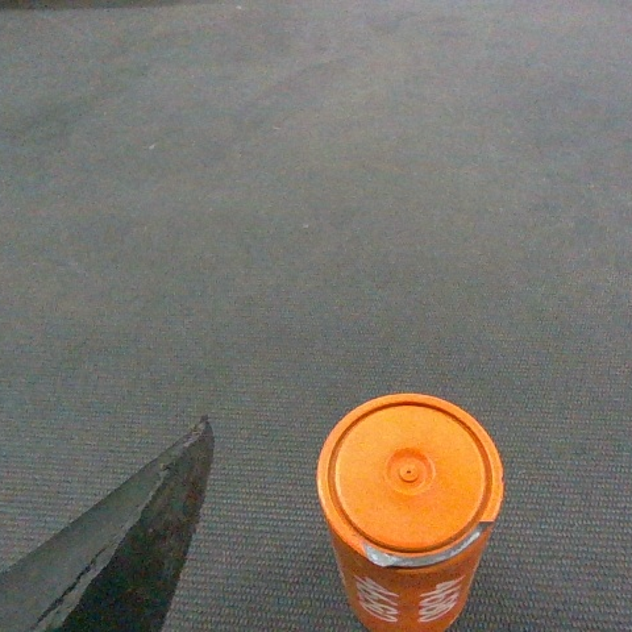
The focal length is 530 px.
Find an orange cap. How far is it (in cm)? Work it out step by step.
Position in the image: (411, 470)
Opposite edges: (317, 477), (502, 473)
Span in the image = sqrt((502 - 317)^2 + (477 - 473)^2) = 185 px
True span: about 4.3 cm
Depth = focal length * true span / span in the image = 530 * 4.3 / 185 = 12.3 cm
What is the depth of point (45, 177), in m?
0.408
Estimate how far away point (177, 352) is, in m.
0.267
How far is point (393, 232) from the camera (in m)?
0.333
